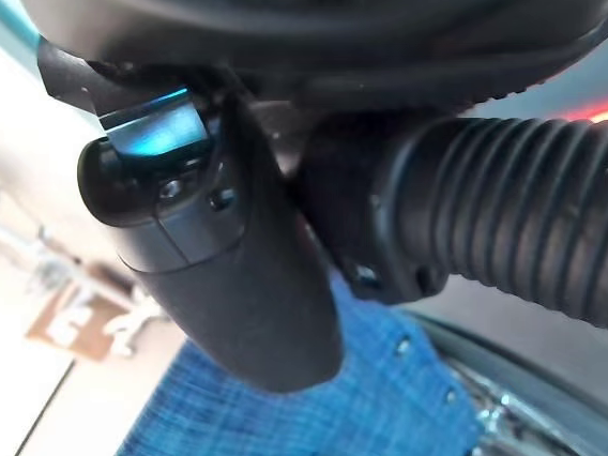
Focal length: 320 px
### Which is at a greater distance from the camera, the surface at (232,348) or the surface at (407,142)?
The surface at (232,348)

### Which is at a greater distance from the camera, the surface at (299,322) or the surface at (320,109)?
The surface at (299,322)

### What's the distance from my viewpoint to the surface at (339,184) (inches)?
About 2.7 inches

